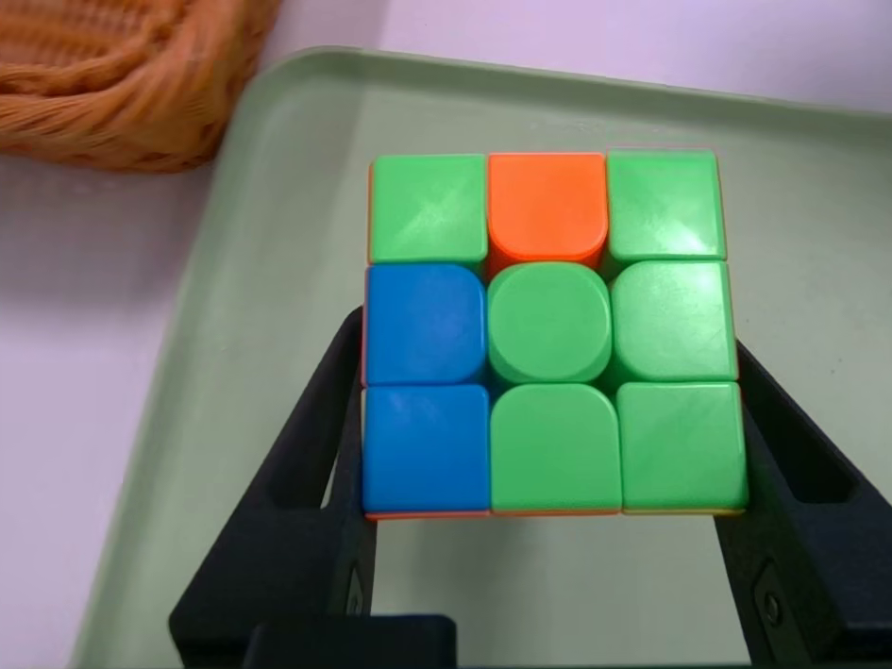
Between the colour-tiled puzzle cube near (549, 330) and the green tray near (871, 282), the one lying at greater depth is the green tray.
